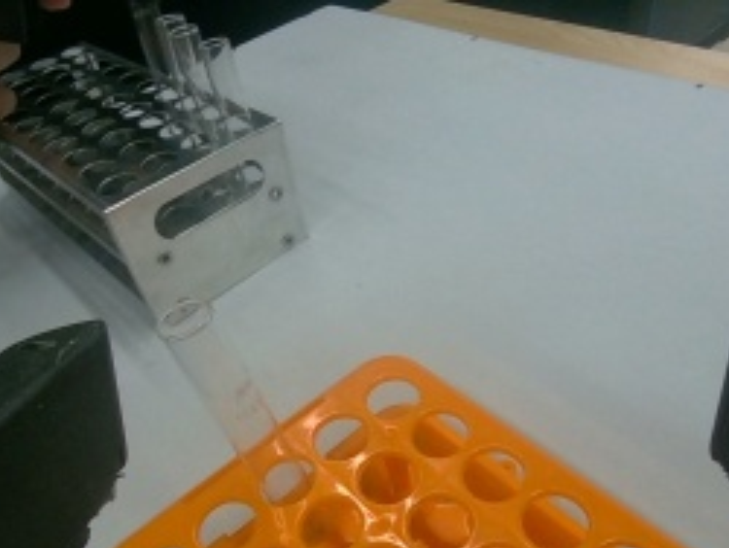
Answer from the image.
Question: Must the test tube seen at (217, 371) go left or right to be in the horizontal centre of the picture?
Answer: right

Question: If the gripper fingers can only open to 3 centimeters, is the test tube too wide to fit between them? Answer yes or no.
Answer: no

